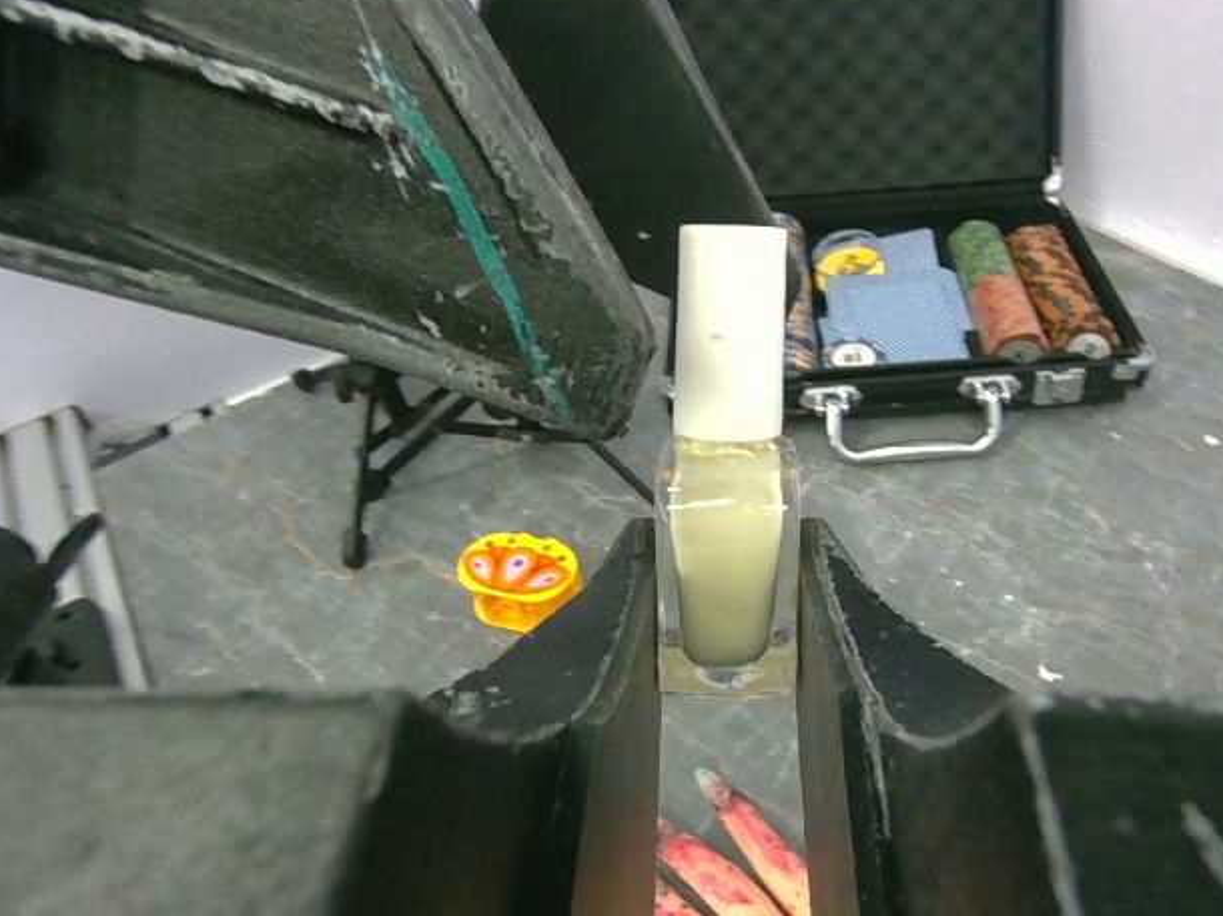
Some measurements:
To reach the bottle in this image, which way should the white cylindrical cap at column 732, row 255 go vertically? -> down
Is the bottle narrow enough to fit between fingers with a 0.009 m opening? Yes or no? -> No.
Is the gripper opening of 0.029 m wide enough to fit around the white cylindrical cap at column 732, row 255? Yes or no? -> Yes.
